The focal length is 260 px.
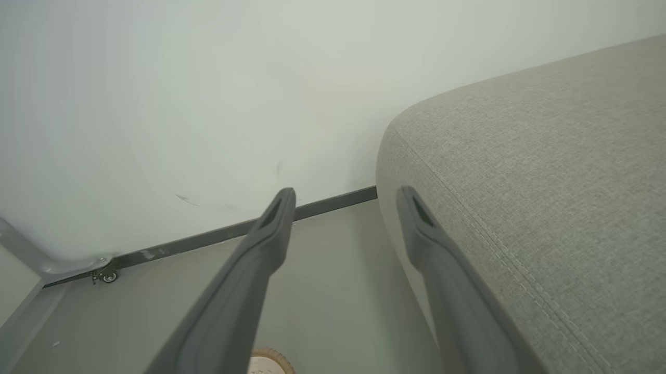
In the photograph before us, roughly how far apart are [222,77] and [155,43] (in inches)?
5.32

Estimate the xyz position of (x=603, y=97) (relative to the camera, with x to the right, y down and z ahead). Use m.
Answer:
(0.283, -0.116, 0.257)

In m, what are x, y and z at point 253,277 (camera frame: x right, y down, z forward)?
(-0.024, 0.021, 0.077)

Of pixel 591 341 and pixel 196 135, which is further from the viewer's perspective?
pixel 196 135

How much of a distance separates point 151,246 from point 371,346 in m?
0.736

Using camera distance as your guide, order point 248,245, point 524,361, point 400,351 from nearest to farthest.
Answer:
point 524,361
point 248,245
point 400,351

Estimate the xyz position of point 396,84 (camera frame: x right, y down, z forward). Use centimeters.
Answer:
(14.7, -28.8, 60.2)

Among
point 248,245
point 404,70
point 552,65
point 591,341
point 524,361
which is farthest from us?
point 404,70

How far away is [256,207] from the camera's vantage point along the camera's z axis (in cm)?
77.1

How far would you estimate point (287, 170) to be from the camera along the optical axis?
711mm

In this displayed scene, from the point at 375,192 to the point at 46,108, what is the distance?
0.831 metres

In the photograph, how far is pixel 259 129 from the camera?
24.86 inches

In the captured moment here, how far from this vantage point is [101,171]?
0.643 m

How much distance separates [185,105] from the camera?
0.576 meters

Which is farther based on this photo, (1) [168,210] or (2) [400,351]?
(1) [168,210]

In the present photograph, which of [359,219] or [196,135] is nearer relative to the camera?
[196,135]

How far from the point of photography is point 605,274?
15.5 centimetres

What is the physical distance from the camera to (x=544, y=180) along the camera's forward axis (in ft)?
0.697

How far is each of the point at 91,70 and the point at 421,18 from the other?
2.261 ft

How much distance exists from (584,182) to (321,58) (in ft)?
1.691

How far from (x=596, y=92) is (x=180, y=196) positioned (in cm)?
85.0

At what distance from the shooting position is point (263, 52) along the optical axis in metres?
0.529

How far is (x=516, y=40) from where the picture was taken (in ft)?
1.842
